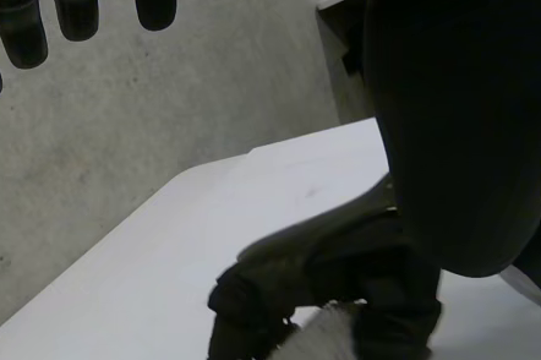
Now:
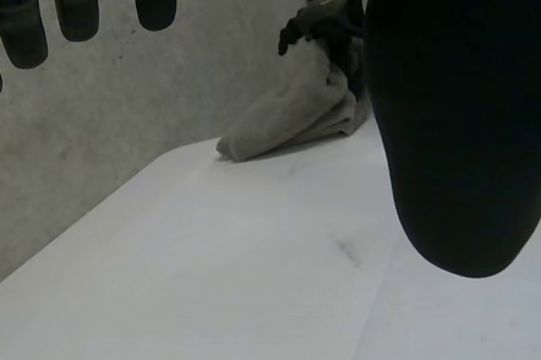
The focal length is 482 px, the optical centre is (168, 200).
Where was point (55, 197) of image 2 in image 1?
[75, 221]
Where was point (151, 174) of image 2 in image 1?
[167, 195]
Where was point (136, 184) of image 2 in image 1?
[153, 205]
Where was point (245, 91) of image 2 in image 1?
[258, 107]
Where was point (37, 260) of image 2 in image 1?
[58, 283]
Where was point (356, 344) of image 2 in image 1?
out of view
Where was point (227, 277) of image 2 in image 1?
hidden
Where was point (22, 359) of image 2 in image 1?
out of view
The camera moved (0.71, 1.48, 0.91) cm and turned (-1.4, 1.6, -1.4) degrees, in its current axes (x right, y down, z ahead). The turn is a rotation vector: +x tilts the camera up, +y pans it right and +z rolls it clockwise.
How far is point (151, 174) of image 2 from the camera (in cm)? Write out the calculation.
In image 1: (167, 195)
Lens distortion: small
With the camera's turn undone = (167, 195) rotated by (1.4, -1.6, 1.4) degrees = (154, 183)
Parallax in y = 183 - 174 = 9 px, too small to triangulate
Depth by eye ≈ 88.7 cm
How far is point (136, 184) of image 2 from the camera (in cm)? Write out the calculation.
In image 1: (153, 205)
Lens distortion: small
With the camera's turn undone = (153, 205) rotated by (1.4, -1.6, 1.4) degrees = (140, 193)
Parallax in y = 193 - 184 = 9 px, too small to triangulate
Depth by eye ≈ 86.8 cm
